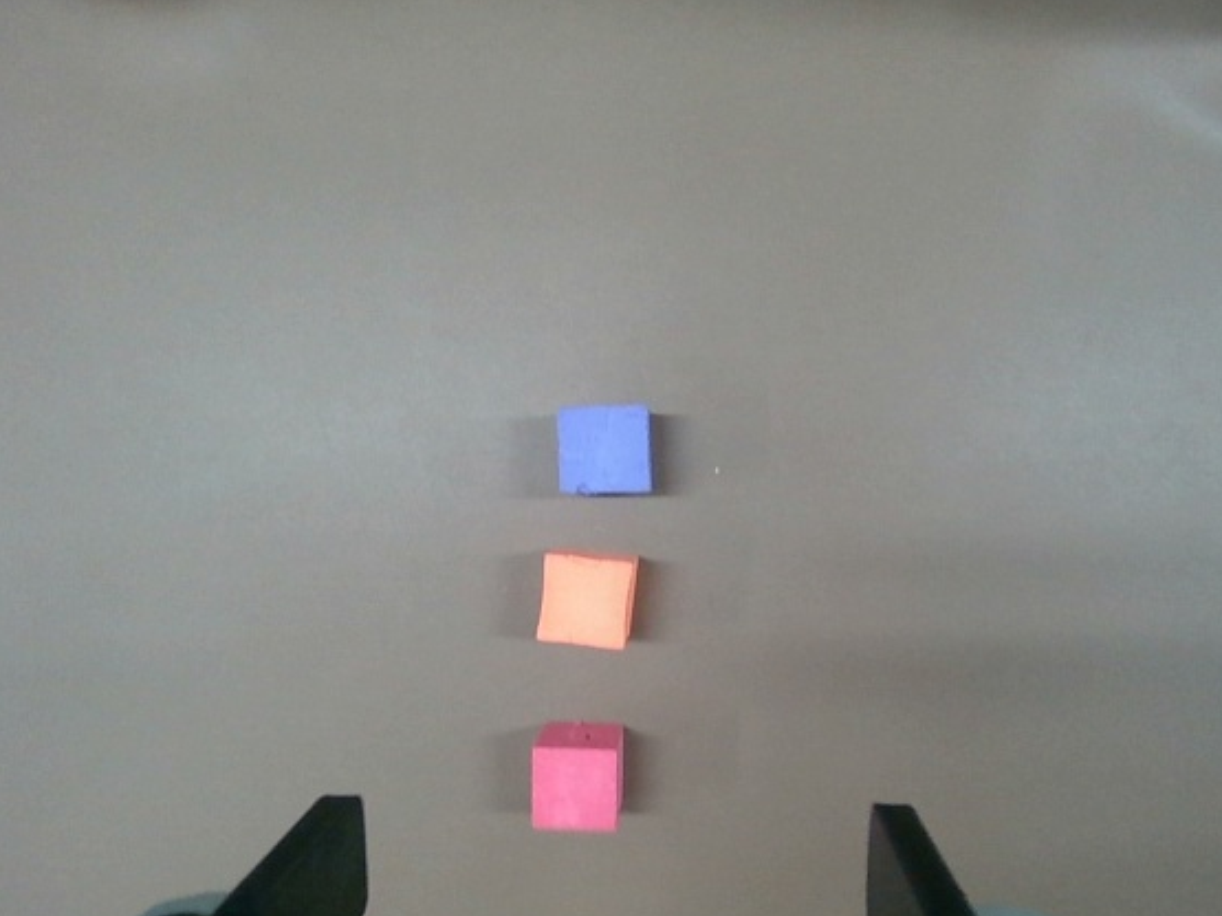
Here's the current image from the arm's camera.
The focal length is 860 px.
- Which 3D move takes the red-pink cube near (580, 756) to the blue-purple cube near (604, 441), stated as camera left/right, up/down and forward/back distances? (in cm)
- 1.8 centimetres right, 21.9 centimetres up and 1.7 centimetres back
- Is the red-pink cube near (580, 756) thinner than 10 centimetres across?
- yes
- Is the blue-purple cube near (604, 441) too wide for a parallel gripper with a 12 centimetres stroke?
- no
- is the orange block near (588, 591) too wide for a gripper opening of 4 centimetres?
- yes
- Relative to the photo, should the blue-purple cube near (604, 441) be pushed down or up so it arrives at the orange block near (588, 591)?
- down
